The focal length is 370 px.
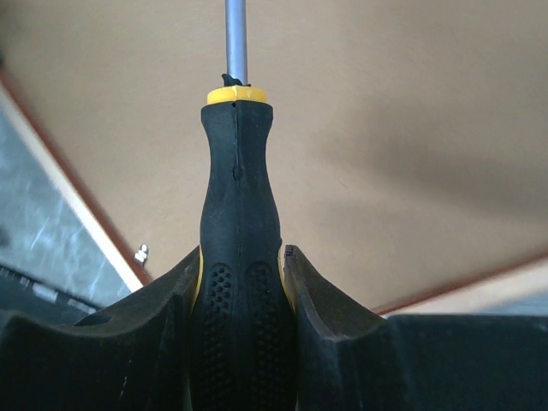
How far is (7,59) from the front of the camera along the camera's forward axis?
268 millimetres

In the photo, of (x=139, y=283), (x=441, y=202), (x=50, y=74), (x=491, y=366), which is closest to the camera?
(x=491, y=366)

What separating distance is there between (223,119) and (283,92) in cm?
11.1

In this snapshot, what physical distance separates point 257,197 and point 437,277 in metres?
0.158

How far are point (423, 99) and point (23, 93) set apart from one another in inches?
11.05

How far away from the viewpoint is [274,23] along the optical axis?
195mm

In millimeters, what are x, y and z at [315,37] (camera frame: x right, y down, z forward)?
(21, -86, 190)

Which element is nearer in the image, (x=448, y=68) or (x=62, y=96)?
(x=448, y=68)

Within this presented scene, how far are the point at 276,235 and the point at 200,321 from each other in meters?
0.030

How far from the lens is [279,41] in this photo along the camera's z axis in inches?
7.77

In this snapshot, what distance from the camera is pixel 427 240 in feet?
0.695

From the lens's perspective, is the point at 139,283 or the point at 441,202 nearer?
the point at 441,202

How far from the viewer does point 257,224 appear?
0.100m

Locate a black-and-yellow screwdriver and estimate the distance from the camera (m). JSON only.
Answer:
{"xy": [239, 214], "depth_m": 0.099}

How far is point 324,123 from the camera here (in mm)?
206

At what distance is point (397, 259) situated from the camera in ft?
0.727

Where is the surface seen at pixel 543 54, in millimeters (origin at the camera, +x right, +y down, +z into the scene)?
(118, -67, 165)

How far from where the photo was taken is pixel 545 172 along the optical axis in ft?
0.593
